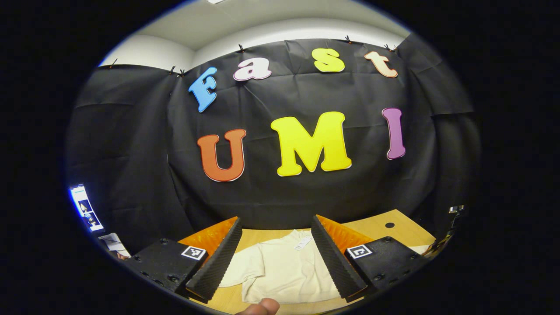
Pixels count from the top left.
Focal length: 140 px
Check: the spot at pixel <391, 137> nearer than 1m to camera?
Yes.

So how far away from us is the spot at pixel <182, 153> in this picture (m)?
Approximately 0.692m.

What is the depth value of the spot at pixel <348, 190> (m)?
Approximately 0.585m.

